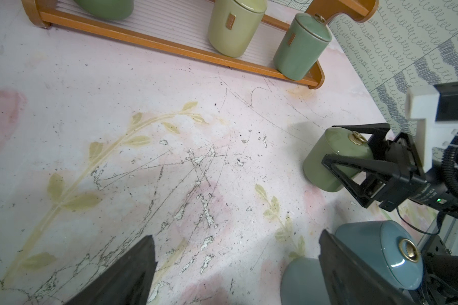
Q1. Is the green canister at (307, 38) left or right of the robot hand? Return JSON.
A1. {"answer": "right"}

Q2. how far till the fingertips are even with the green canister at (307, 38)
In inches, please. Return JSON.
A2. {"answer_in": 11.2}

